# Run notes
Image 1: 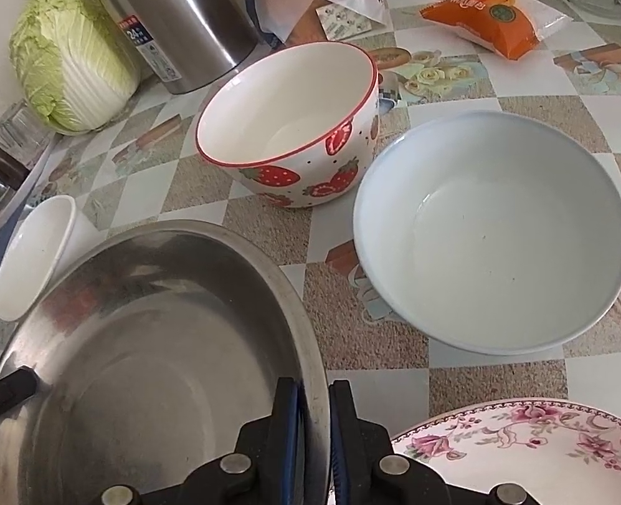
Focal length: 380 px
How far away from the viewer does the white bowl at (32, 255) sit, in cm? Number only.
28.3

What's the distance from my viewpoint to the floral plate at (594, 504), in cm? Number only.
9.8

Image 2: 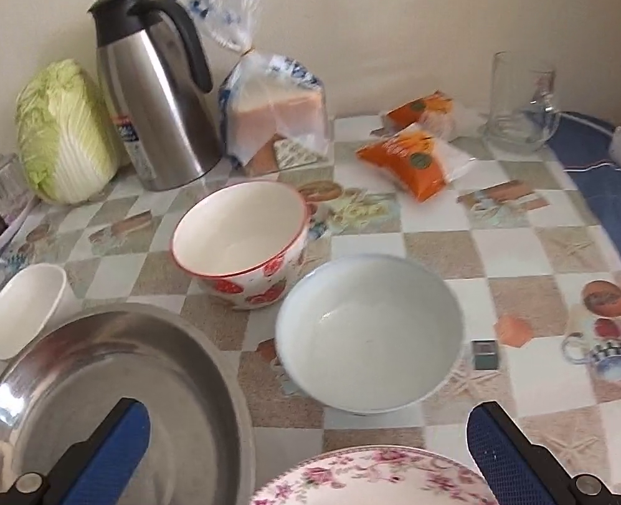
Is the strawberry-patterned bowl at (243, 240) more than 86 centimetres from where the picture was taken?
no

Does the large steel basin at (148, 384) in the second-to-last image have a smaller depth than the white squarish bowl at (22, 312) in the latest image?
yes

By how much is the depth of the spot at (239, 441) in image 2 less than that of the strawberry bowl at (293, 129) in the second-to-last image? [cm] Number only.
9.9

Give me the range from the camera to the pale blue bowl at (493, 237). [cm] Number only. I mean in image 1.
16.8

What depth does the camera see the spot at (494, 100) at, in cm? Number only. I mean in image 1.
23.3

